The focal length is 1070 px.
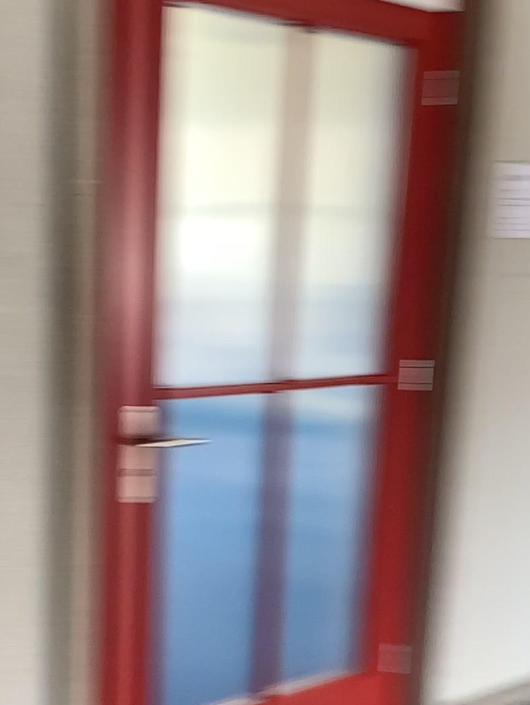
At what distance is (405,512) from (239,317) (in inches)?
34.9

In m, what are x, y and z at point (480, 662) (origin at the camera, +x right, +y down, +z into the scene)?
(0.71, 1.02, 3.51)

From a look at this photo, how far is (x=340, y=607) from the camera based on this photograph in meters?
3.10

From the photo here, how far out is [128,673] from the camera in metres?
2.57

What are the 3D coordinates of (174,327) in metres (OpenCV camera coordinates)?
(-0.22, -0.06, 2.59)

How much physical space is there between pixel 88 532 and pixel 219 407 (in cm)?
49

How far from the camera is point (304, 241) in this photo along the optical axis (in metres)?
2.83

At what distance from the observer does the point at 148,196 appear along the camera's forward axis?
2474 mm

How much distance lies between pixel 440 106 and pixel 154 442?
1.27 meters

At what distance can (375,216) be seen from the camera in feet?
9.91

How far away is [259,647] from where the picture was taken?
2.90 metres

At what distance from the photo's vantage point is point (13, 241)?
2.22m

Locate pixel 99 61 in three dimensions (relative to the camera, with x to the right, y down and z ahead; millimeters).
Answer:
(-357, -622, 2358)

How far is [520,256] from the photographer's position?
11.0 ft

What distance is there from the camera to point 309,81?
279cm
